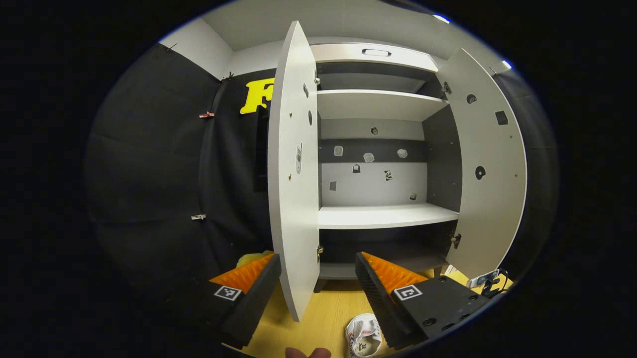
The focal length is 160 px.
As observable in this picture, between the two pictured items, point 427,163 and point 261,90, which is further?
point 261,90

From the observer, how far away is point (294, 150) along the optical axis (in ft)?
0.77

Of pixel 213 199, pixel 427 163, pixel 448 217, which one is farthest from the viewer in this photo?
pixel 213 199

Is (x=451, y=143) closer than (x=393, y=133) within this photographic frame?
Yes

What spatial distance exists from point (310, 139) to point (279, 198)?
0.682 feet

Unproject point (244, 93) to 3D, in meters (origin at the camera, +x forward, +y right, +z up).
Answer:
(0.863, -0.512, 0.688)

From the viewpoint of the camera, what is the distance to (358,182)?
26.25 inches

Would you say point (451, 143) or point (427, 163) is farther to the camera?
point (427, 163)

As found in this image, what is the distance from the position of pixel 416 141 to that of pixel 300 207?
653mm

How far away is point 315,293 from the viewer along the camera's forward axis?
1.462 feet

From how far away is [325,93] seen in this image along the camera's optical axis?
0.44 metres

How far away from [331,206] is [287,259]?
49.6 centimetres

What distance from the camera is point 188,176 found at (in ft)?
2.23

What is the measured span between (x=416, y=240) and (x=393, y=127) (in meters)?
0.59

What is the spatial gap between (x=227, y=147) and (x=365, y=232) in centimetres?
90.9

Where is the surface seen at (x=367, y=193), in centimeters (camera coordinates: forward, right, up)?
(66.4, 21.1, -6.5)

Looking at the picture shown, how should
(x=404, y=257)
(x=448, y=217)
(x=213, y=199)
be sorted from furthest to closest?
(x=213, y=199), (x=404, y=257), (x=448, y=217)

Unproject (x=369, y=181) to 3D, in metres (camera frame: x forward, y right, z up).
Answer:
(0.660, 0.220, -0.006)

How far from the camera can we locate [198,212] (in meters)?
0.73

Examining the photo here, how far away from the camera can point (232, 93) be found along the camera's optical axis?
0.85m

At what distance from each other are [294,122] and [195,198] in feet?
2.86

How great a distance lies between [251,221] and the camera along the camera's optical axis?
33.76 inches

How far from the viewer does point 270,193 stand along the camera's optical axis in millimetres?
176
